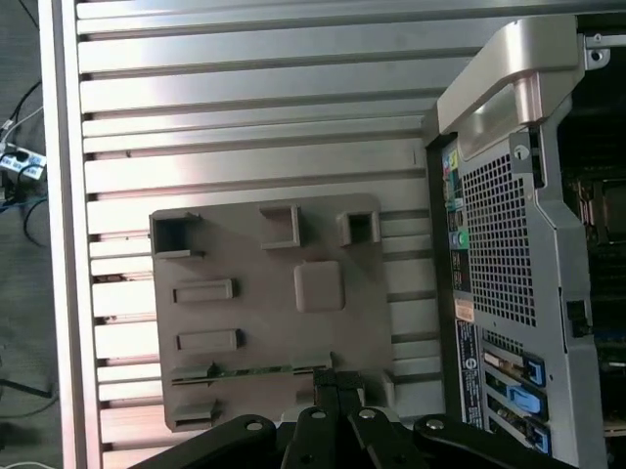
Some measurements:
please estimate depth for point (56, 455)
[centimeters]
115.8 cm.
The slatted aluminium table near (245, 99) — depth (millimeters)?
379 mm.
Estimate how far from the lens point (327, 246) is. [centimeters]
36.8 cm.
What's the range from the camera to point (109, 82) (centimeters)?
37.7 cm.
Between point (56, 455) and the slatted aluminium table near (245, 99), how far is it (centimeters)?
131.6 cm.
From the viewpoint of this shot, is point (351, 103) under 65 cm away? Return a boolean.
True
